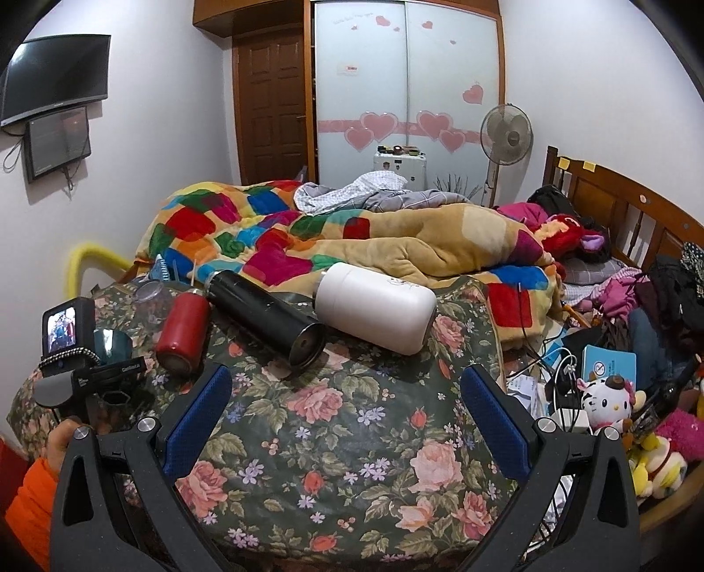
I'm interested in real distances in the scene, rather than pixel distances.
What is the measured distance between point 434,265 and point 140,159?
69.07 inches

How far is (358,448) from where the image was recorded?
8.82 inches

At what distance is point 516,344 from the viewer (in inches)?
19.07

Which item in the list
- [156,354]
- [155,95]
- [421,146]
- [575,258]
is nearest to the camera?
[156,354]

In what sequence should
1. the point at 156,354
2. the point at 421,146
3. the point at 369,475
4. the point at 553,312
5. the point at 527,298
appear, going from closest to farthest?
the point at 369,475 → the point at 156,354 → the point at 527,298 → the point at 553,312 → the point at 421,146

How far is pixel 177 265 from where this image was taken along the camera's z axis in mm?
606

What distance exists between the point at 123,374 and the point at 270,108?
270.0 cm

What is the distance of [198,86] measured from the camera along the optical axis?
1561 mm

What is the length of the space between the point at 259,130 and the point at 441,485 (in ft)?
9.387

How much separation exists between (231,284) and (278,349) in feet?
0.406

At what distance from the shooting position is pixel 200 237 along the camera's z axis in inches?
27.33

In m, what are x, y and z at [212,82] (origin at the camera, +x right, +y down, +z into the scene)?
(-1.213, -1.934, 1.740)

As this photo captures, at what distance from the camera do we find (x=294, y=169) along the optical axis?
97.30 inches

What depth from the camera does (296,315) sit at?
0.949 feet

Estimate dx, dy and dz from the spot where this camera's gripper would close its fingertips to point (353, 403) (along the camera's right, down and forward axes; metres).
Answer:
(0.009, 0.079, 0.134)

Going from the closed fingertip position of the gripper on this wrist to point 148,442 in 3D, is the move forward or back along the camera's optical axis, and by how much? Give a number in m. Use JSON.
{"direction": "back", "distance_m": 0.074}

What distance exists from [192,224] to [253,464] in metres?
0.717

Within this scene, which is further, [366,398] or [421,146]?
[421,146]

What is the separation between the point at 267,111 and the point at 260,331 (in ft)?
8.665

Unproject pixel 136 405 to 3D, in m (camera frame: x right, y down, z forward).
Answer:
(-0.260, 0.143, 0.245)

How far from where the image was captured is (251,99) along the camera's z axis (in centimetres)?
206.0

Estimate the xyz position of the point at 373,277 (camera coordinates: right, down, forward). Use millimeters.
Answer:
(34, -15, 301)

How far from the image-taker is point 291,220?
83.2 centimetres

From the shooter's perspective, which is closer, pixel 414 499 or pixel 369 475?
pixel 414 499

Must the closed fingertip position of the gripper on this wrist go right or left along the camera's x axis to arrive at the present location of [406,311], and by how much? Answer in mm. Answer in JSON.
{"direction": "right", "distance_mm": 63}

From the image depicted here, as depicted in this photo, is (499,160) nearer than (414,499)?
No

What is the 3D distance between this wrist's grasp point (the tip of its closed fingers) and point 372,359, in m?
0.187
